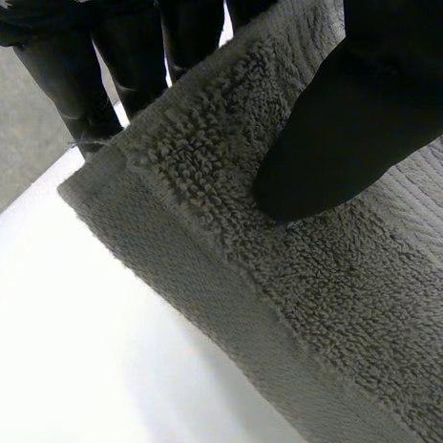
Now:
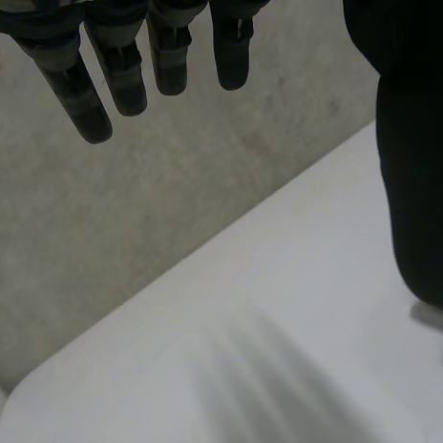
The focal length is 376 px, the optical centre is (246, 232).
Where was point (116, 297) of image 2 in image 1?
[27, 173]
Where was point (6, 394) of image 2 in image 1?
out of view
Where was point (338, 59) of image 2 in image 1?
out of view
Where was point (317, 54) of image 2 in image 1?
out of view
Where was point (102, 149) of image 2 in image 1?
out of view
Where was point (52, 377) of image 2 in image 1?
out of view
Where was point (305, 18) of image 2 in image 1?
out of view
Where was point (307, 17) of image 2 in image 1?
out of view
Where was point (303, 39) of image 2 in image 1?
out of view
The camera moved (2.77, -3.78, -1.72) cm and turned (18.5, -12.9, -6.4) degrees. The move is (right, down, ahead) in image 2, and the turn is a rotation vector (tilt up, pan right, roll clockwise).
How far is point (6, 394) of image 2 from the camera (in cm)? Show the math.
In image 1: out of view, so can't triangulate
Estimated depth ≈ 60.6 cm
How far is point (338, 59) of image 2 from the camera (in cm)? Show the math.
In image 1: out of view, so can't triangulate
Estimated depth ≈ 72.6 cm
